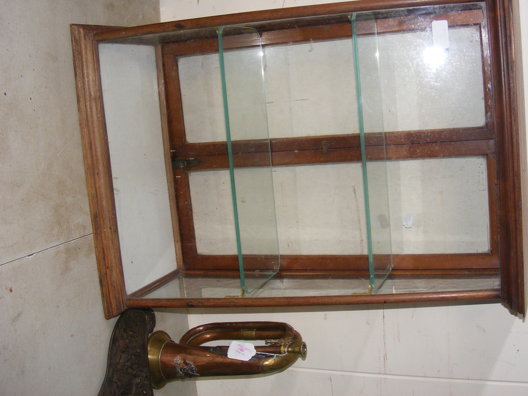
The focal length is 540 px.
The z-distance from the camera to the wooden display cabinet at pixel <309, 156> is 101.7 cm.
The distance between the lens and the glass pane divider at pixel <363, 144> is 89.2 cm.
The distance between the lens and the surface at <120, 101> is 98.6 cm.
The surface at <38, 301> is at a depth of 82.3 cm.
